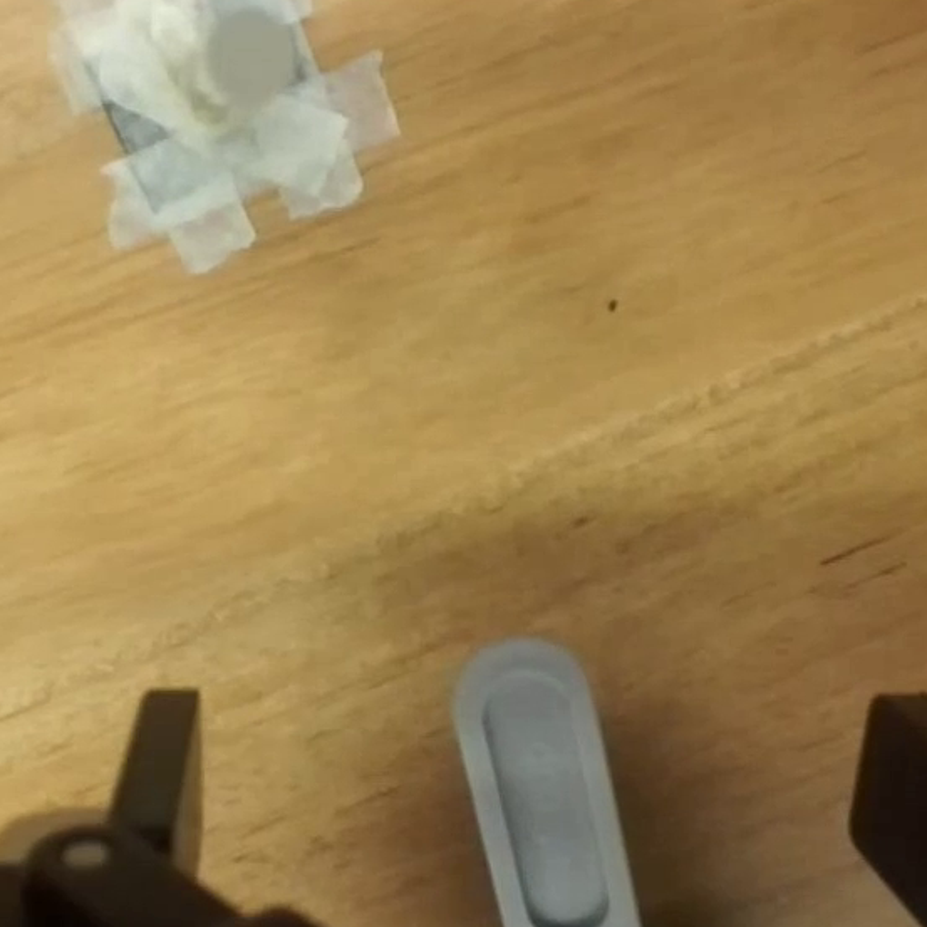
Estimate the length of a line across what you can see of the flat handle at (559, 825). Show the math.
Physical size: about 1.9 cm
Opposite edges: (482, 843), (617, 812)
Apparent size = sqrt((617 - 482)^2 + (843 - 812)^2) = 139 px
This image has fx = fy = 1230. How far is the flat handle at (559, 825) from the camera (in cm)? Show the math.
Distance = focal length * physical size / apparent size = 1230 * 1.9 / 139 = 16.8 cm
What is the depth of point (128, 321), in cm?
20.2
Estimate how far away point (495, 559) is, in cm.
21.7
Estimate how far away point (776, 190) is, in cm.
19.2
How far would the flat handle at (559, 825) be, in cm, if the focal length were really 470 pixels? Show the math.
Distance = focal length * physical size / apparent size = 470 * 1.9 / 139 = 6.4 cm
